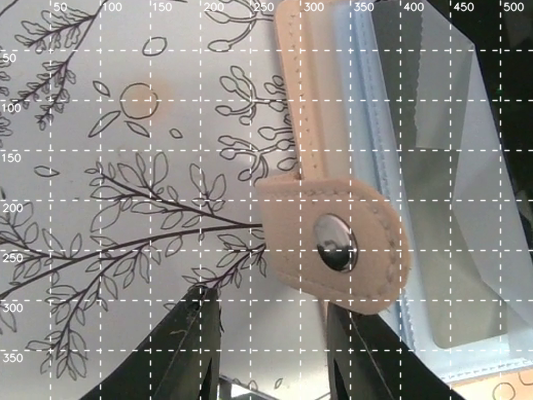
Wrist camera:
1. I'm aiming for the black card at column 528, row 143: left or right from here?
right
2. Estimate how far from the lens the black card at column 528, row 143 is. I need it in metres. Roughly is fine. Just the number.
0.11
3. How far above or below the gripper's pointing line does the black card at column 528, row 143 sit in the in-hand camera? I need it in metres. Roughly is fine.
0.03 up
